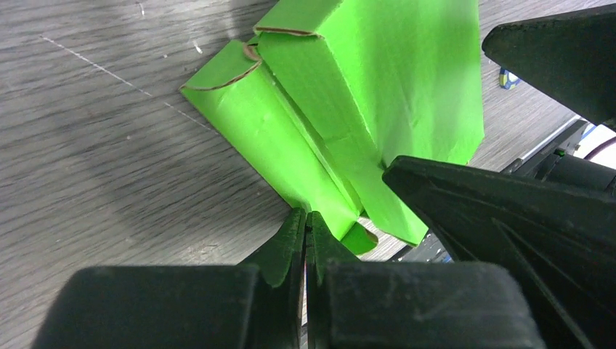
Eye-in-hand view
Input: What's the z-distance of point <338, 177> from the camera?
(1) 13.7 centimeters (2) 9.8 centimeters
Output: (1)
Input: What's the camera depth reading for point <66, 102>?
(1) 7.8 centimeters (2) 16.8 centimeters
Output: (1)
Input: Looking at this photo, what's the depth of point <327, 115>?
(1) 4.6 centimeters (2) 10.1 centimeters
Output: (2)
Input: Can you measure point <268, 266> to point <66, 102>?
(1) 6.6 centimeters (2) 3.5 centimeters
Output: (1)
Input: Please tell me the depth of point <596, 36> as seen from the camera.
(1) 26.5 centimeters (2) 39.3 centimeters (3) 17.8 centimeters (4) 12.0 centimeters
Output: (4)
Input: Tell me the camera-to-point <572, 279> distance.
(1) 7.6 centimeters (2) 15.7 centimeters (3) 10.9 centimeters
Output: (1)
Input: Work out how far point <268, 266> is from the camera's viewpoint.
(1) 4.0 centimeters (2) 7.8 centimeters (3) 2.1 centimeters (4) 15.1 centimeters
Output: (2)
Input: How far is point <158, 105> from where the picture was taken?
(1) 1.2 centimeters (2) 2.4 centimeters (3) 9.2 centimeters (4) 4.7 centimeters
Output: (3)
